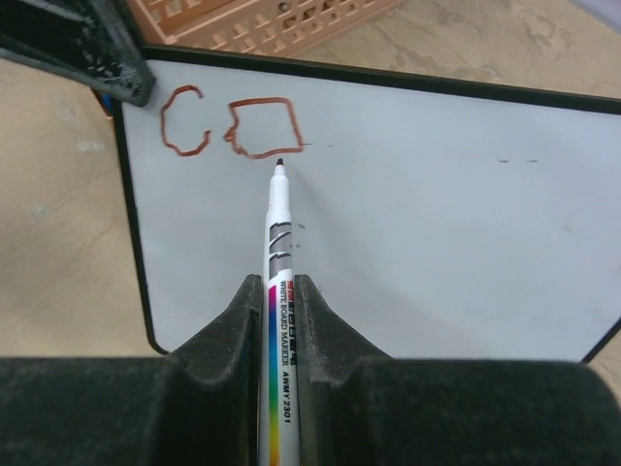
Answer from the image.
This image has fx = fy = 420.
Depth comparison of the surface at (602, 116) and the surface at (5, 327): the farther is the surface at (5, 327).
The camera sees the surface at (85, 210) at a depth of 33.2 cm.
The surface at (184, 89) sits 18.1 cm from the camera.
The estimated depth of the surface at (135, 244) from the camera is 23.1 cm.
